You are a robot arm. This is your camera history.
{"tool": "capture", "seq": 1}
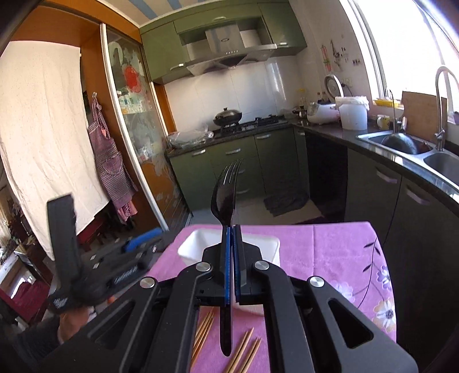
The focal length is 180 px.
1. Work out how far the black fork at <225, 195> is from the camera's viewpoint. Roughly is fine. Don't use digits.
Five inches.
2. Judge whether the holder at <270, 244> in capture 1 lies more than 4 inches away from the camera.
Yes.
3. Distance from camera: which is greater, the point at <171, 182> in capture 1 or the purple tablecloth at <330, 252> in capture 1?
The point at <171, 182> in capture 1.
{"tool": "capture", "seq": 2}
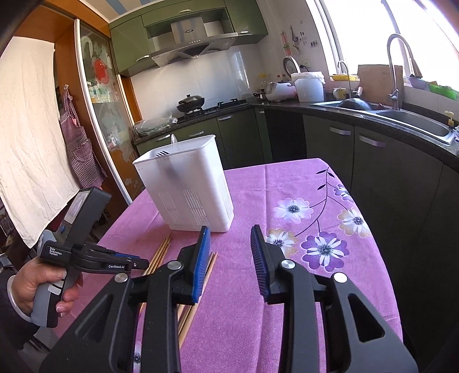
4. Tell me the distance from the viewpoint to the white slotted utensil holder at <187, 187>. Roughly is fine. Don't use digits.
Ten inches.
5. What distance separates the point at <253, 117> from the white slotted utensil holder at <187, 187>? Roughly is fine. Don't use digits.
Sixty-five inches.
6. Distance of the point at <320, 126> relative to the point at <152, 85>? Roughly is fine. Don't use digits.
Seventy-nine inches.
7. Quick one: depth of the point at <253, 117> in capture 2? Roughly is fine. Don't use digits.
Sixty-seven inches.
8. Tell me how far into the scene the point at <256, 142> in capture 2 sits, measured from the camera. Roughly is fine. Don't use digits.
Seventy-three inches.
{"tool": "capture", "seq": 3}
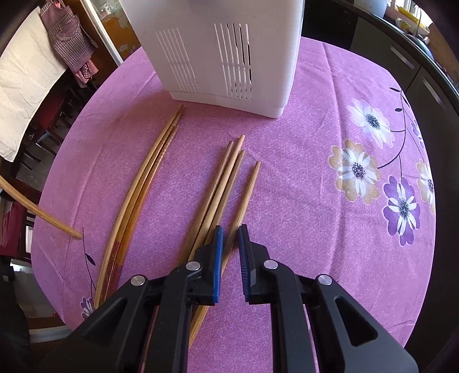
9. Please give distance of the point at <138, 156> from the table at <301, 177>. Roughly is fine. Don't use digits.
Six inches.
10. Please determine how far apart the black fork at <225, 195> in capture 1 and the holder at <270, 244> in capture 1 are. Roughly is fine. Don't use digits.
Five inches.
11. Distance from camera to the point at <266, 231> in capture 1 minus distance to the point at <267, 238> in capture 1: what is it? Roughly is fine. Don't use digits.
Nine inches.
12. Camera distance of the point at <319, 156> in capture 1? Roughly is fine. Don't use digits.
Forty-six inches.
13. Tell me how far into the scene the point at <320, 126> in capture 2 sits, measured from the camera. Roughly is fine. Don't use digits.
Thirty inches.
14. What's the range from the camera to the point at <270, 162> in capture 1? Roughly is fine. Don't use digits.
Sixty-eight inches.
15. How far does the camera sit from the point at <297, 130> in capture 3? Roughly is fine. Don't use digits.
Six inches.
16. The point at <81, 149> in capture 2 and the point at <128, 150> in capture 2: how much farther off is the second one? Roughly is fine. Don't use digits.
Twenty-one inches.
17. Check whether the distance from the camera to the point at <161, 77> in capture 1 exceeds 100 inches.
No.
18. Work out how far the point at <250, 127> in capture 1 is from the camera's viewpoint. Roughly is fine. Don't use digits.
Sixty-nine inches.
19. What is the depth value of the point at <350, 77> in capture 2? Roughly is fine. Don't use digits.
Thirty-three inches.
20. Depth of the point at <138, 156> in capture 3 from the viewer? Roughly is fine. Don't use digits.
Seven inches.
